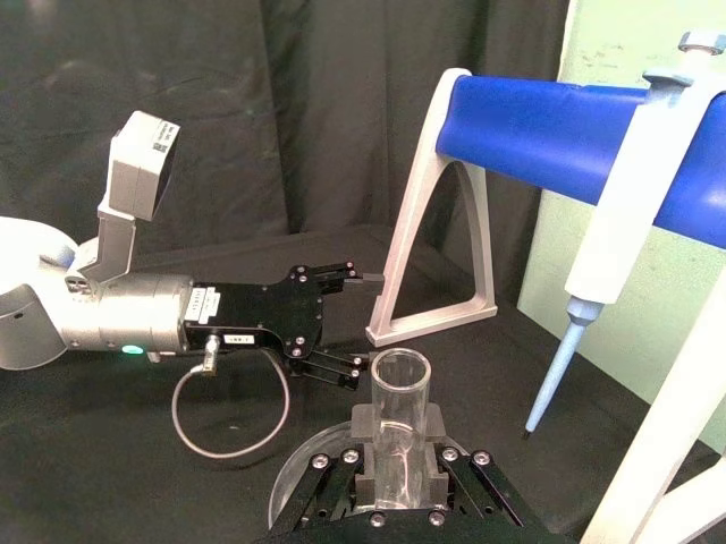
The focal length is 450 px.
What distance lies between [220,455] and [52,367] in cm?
24.9

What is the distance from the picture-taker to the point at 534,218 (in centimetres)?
86.7

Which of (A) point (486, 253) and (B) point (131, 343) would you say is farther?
(A) point (486, 253)

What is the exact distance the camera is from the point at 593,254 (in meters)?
0.237

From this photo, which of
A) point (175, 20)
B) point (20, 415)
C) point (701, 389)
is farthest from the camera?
point (175, 20)

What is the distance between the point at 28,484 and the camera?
332 mm

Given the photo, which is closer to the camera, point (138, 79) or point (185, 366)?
point (185, 366)

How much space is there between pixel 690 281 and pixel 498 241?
0.334 metres

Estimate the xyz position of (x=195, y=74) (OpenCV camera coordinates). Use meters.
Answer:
(-0.233, -0.280, 0.623)

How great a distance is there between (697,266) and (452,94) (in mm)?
477

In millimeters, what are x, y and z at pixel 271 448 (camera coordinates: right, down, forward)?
(-72, 141, 358)

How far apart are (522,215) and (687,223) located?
657mm

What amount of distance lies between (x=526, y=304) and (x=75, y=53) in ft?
2.936

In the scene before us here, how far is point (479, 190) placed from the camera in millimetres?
452

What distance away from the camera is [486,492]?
0.403 feet

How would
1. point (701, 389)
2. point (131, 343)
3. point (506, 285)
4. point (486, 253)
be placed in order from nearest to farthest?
1. point (701, 389)
2. point (131, 343)
3. point (486, 253)
4. point (506, 285)

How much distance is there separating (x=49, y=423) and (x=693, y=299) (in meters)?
0.793

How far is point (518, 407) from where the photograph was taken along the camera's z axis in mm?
408

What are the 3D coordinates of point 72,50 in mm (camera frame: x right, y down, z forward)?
(-373, -287, 569)

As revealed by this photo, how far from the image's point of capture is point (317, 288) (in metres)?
0.348

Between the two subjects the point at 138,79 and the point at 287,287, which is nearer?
the point at 287,287

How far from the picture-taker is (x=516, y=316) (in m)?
0.544

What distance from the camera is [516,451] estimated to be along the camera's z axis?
36.5 centimetres
